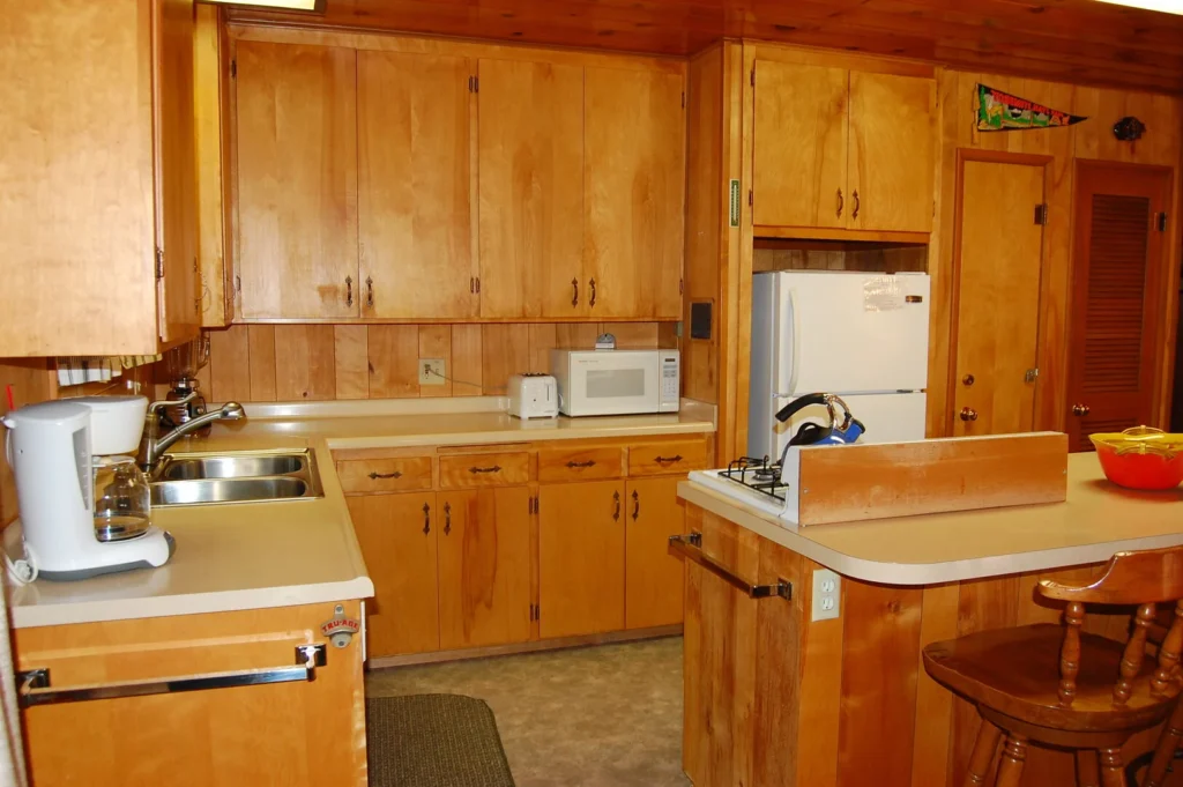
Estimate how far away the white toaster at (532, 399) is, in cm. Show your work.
Opposite edges: (507, 396), (558, 396)
True size ≈ 21.6 cm
Size in pixels = 558 - 507 = 51 px
Focal length ≈ 900 px
Distance = focal length × true size / size in pixels = 900 × 21.6 / 51 = 381.2 cm
